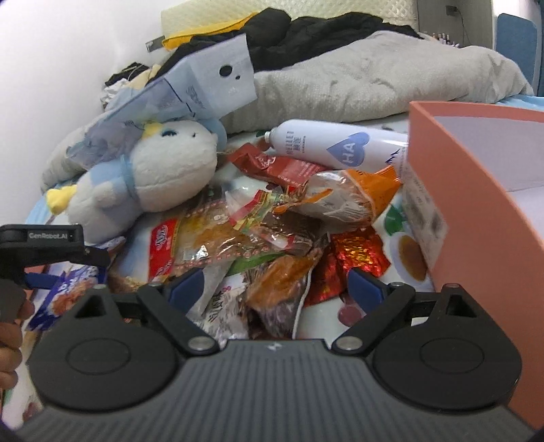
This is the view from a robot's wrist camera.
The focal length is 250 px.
Q1. Pick the farther one: the salmon-pink box seen at <476, 190> or the blue heart seen at <341, 146>.
A1. The blue heart

Q2. Pick the farther one: the flattened pale blue carton seen at <204, 84> or the spot at <112, 65>.
A2. The spot at <112, 65>

Q3. Pick the farther one: the spot at <382, 91> or the spot at <484, 175>.
A3. The spot at <382, 91>

Q4. Pick the farther one: the spot at <480, 111> or the grey pillow seen at <373, 81>.
A4. The grey pillow seen at <373, 81>

Q5. Pick the farther one: the spot at <172, 158> or the spot at <218, 279>.
A5. The spot at <172, 158>

Q6. Camera distance of the spot at <395, 189>? A rough figure will do.
A6. 20 centimeters

Q7. Can you measure the spot at <218, 279> to the blue heart seen at <341, 146>? A rough figure will do.
A7. 20 centimeters

